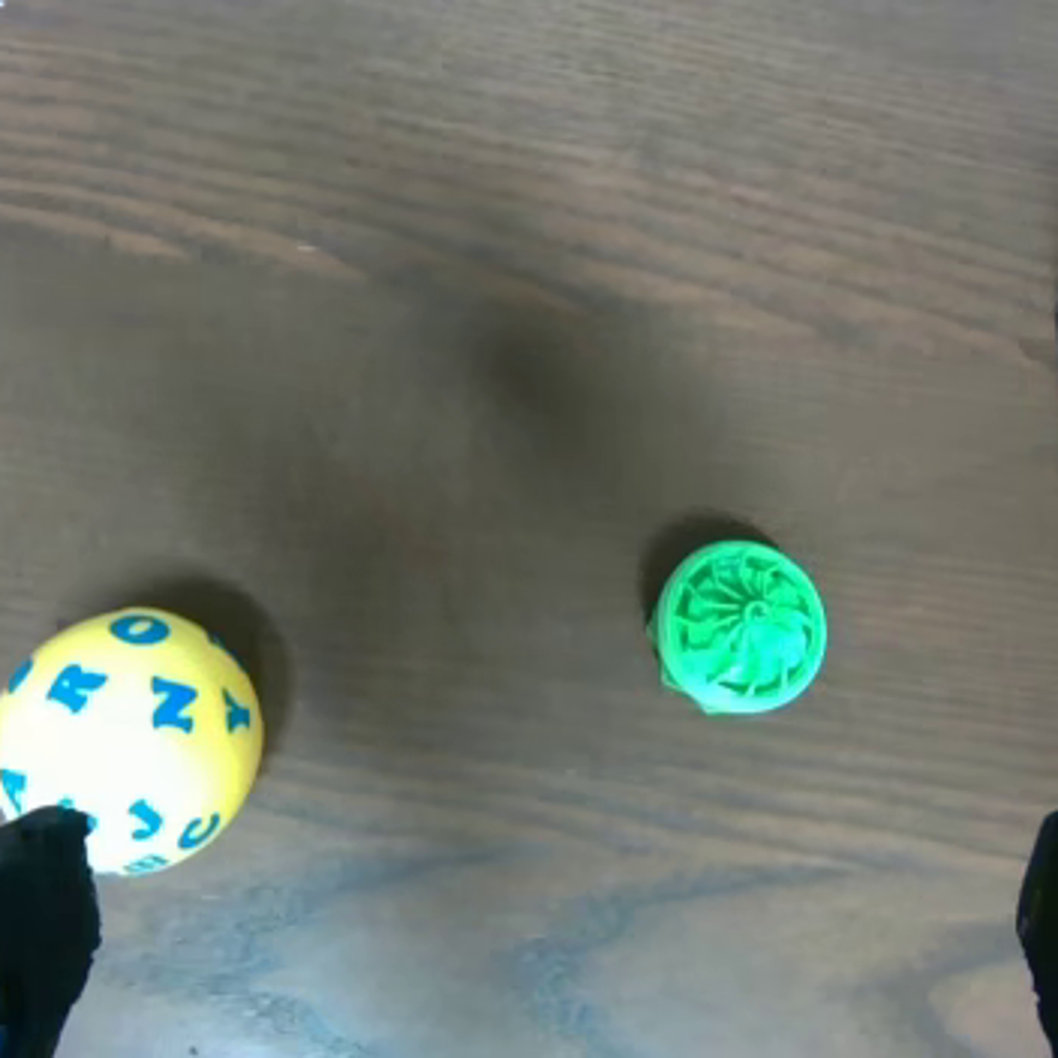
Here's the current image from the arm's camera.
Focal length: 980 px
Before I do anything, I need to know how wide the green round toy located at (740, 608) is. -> approximately 0.052 m
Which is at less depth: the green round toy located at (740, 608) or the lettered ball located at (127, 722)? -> the lettered ball
